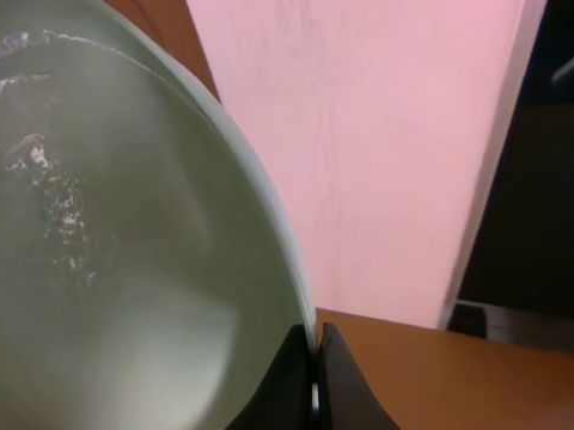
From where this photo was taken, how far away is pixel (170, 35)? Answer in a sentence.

The range from the camera to pixel (170, 35) is 43.2 centimetres.

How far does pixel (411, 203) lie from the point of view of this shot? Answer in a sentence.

In camera coordinates, pixel (411, 203) has a depth of 56.9 centimetres.

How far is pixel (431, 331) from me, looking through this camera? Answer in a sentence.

The distance between the lens and pixel (431, 331) is 83.0 centimetres.

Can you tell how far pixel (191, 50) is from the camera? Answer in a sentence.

Pixel (191, 50) sits 47.1 centimetres from the camera.

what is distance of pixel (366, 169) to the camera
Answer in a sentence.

Pixel (366, 169) appears at a camera distance of 54.5 centimetres.

